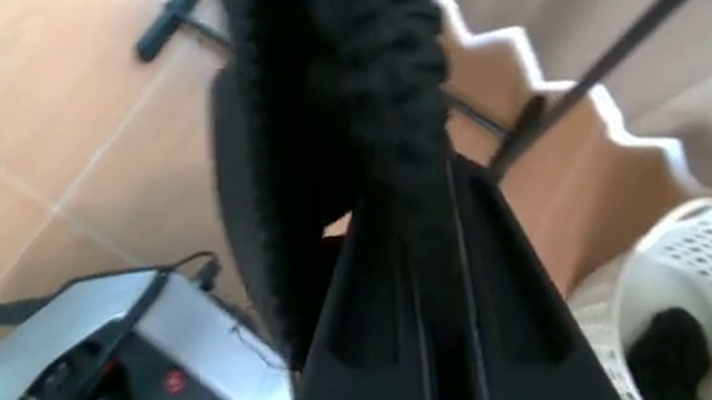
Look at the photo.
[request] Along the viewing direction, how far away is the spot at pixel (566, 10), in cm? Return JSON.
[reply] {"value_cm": 109.9}
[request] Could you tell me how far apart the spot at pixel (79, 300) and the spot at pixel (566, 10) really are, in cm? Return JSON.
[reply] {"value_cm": 94.9}
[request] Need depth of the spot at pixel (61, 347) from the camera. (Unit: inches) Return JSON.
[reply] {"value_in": 37.0}
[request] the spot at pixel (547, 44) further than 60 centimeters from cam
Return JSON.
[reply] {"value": true}
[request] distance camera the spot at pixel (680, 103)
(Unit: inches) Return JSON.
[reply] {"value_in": 43.2}
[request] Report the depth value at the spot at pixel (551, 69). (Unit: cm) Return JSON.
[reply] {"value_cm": 125.1}
